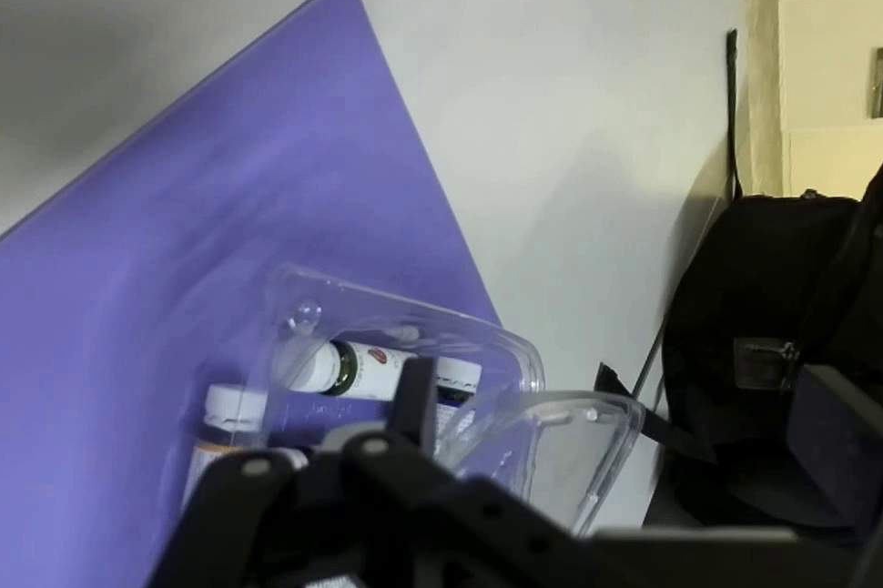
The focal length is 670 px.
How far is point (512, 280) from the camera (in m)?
0.43
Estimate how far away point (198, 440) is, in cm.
24.0
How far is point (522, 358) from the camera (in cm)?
44.1
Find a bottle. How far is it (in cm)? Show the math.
Pixel: (350, 370)
Edges: (348, 397), (355, 343)
Apparent span = sqrt((355 - 348)^2 + (397 - 343)^2) = 54 px
Actual span: about 2.3 cm
Distance = focal length * actual span / apparent span = 670 * 2.3 / 54 = 28.5 cm
